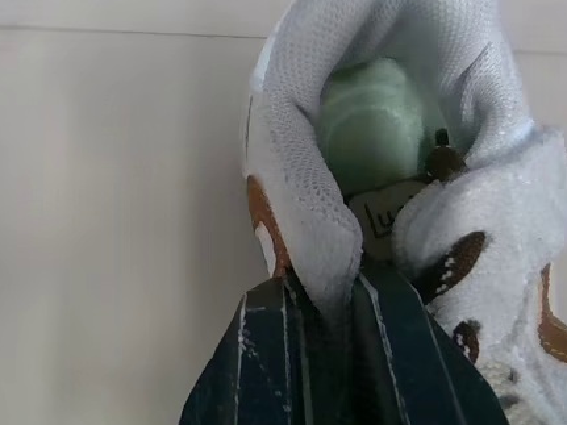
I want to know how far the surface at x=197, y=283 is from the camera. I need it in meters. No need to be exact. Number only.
0.13
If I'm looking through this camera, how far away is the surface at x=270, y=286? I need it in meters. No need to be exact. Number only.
0.08
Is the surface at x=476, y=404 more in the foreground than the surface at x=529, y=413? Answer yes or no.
yes
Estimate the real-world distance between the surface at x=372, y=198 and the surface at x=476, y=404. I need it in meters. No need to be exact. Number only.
0.06
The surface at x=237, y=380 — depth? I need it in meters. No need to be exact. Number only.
0.06
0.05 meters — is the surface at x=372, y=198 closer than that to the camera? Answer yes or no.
no
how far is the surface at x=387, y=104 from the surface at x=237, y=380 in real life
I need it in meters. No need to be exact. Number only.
0.07
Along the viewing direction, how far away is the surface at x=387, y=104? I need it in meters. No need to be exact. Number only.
0.12
